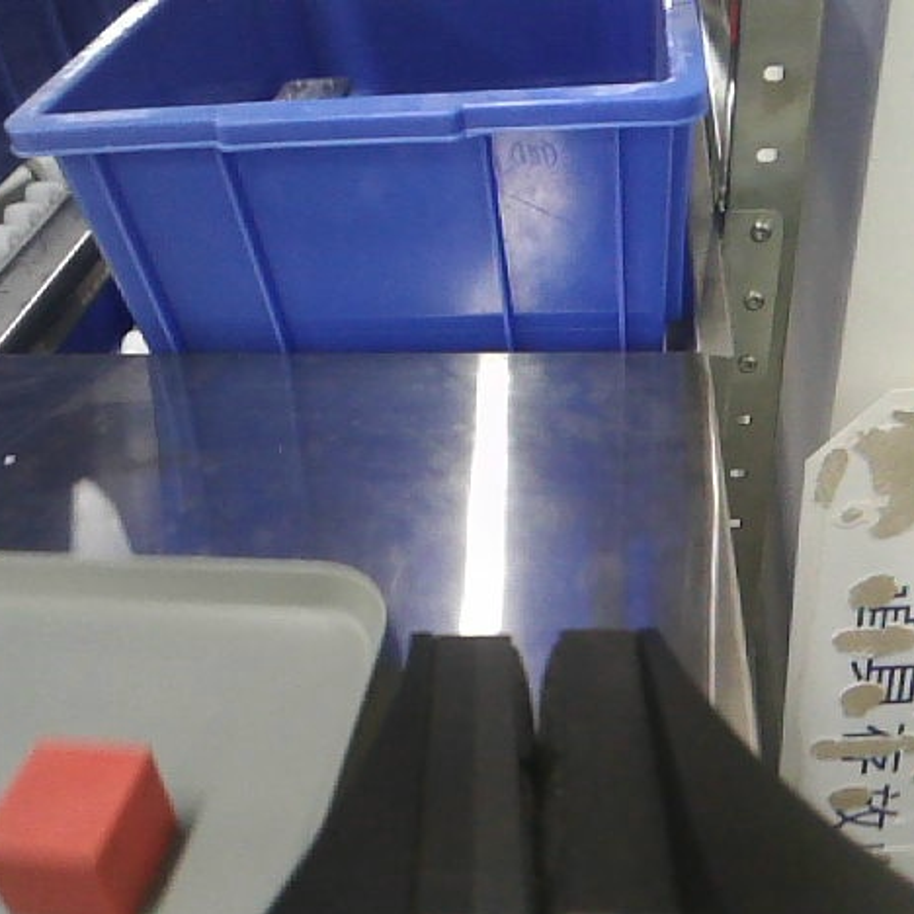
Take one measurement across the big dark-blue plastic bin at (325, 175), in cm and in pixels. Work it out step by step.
Real size ≈ 31.1 cm
Opposite edges: (69, 175), (688, 175)
Size in the image = 688 - 69 = 619 px
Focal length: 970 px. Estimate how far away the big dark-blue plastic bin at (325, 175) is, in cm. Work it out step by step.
Distance from the camera = focal length × real size / size in the image = 970 × 31.1 / 619 = 48.7 cm
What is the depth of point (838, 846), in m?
0.075
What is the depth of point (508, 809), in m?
0.084
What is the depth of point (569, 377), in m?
0.510
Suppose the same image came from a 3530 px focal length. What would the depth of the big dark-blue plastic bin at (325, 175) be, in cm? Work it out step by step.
Distance from the camera = focal length × real size / size in the image = 3530 × 31.1 / 619 = 177.4 cm
